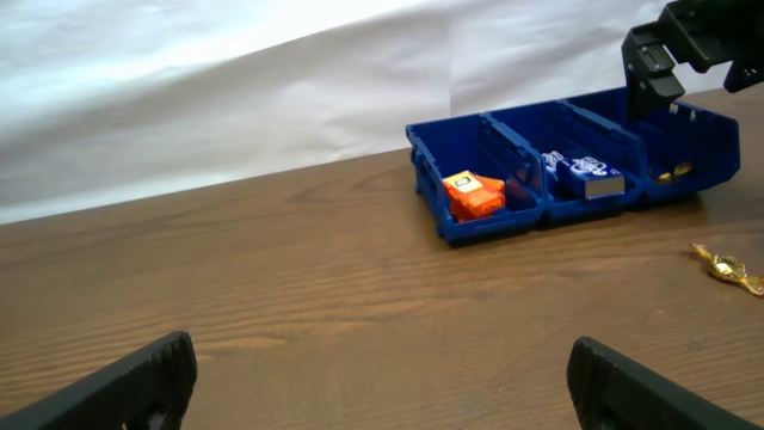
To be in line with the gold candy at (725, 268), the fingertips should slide twenty-seven centimetres right.
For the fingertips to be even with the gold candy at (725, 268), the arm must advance twenty-one centimetres.
